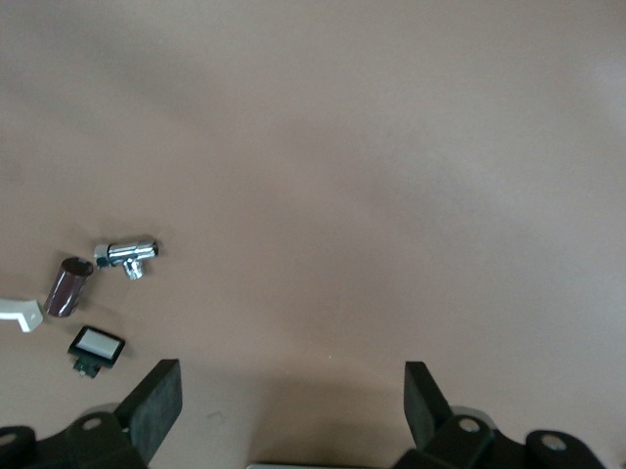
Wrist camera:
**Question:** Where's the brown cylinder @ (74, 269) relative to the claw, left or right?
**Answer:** left

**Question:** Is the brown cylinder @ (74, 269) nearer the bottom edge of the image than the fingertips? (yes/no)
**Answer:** no

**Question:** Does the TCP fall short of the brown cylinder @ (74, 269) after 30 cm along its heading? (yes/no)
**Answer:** no

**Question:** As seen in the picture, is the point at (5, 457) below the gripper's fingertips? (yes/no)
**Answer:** yes

